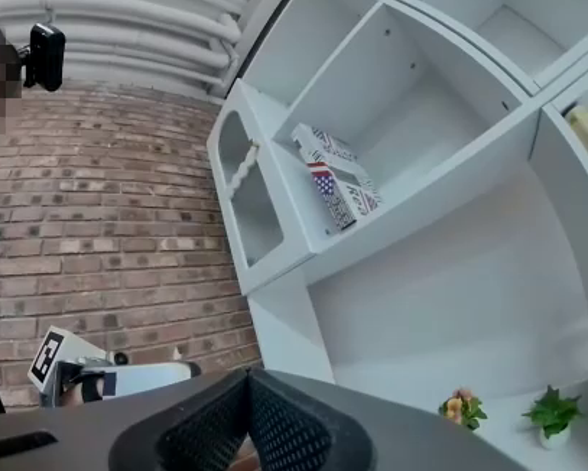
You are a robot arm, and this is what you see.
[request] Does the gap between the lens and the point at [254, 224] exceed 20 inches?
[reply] yep
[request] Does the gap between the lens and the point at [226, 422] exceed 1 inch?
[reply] yep
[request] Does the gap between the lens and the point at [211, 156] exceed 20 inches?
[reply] yep
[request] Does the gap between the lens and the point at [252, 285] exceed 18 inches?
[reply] yep
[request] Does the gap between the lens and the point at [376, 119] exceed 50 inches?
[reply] nope
